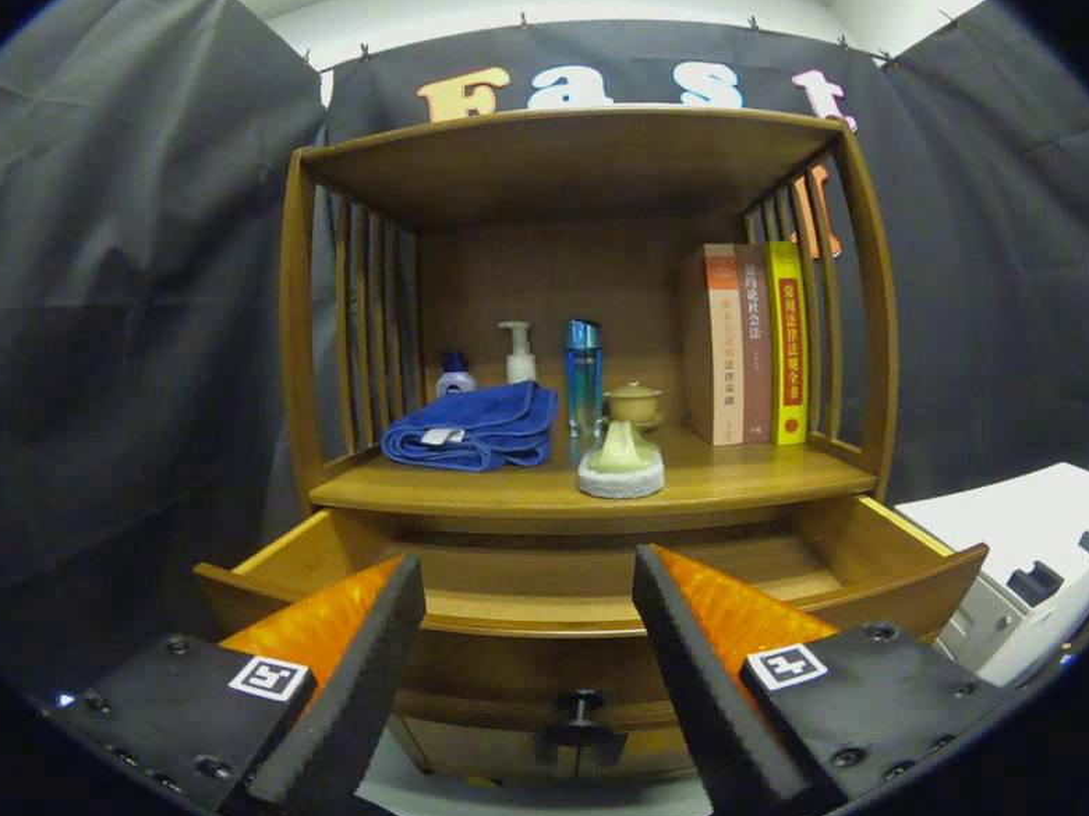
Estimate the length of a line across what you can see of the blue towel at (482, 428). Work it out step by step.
Actual size ~ 20.0 cm
Opposite edges: (383, 439), (552, 421)
Size in pixels = sqrt((552 - 383)**2 + (439 - 421)**2) = 170 px
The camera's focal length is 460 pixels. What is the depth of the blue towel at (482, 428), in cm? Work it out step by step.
Distance from the camera = focal length * actual size / size in pixels = 460 * 20.0 / 170 = 54.1 cm
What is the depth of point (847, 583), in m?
0.32
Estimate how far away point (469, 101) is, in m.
1.10
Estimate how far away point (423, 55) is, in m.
1.11
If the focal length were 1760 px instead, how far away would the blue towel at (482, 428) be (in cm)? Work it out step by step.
Distance from the camera = focal length * actual size / size in pixels = 1760 * 20.0 / 170 = 207.1 cm
